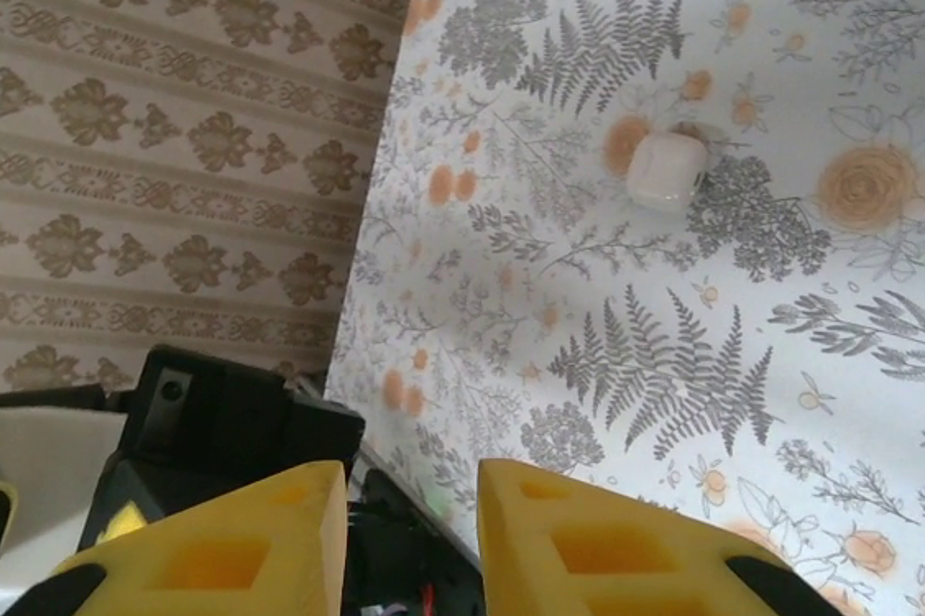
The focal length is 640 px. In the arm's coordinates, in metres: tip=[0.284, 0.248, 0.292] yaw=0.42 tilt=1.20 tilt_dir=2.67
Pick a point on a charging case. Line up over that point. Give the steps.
Charging case: at (667, 168)
Going straight down, the gripper lands: right of the image
Offset right in the image ≈ -0.113 m
Offset up in the image ≈ 0.172 m
Image right, in the arm's axes = (cos(yaw), sin(yaw)) = (cos(0.42), sin(0.42)) = (0.913, 0.408)
Image up, in the arm's axes = (-sin(yaw), cos(yaw)) = (-0.408, 0.913)
Move = offset right × image right + offset up × image up = -0.113 × (0.913, 0.408) + 0.172 × (-0.408, 0.913) = (-0.173, 0.111) m
New position = tip + move = (0.284, 0.248) + (-0.173, 0.111) = (0.111, 0.359) m
Length of the move = √((-0.173)² + 0.111²) = 0.206 m
Lined up before the move (within 0.02 m)? 0.206 ≥ 0.02, so no
